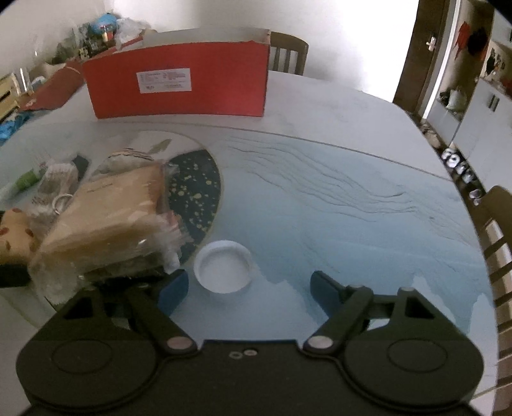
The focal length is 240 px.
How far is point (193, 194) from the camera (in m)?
0.213
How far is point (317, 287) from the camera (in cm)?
12.1
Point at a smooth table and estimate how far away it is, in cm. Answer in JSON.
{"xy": [320, 208], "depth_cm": 20.9}
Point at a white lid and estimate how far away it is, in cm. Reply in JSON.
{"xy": [224, 270], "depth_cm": 16.7}
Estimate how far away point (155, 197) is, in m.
0.150
